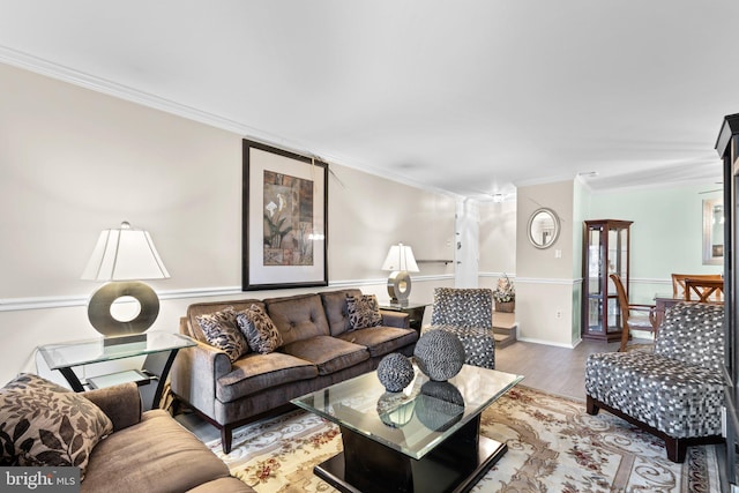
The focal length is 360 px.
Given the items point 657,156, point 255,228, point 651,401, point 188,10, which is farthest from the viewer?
point 657,156

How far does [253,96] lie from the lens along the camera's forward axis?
264cm

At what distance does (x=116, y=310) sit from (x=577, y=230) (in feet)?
18.3

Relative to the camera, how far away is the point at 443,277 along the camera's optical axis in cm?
599

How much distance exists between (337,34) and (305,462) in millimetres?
2400

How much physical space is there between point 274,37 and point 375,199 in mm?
2884

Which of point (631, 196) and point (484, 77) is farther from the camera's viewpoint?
point (631, 196)

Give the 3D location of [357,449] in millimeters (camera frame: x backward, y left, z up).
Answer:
(-1869, 63, -1052)

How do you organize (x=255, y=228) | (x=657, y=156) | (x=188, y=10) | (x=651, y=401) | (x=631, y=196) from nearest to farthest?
(x=188, y=10) < (x=651, y=401) < (x=255, y=228) < (x=657, y=156) < (x=631, y=196)

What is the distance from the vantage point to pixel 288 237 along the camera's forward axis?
11.8 ft

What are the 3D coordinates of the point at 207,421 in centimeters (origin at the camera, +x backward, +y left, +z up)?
(-241, 108, -117)

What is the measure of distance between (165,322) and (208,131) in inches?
62.6

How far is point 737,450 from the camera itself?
1475 millimetres

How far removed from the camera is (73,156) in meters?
2.35

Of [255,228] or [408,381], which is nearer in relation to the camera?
[408,381]

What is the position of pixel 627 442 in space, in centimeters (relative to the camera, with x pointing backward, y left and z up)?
(-237, -169, -129)

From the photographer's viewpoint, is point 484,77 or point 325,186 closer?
point 484,77

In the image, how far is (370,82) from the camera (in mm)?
2398

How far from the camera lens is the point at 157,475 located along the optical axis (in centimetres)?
128

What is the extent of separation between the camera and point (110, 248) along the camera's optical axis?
223 cm

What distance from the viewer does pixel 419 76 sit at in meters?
2.31

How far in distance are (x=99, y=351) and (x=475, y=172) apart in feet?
14.3

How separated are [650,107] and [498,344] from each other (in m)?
3.20
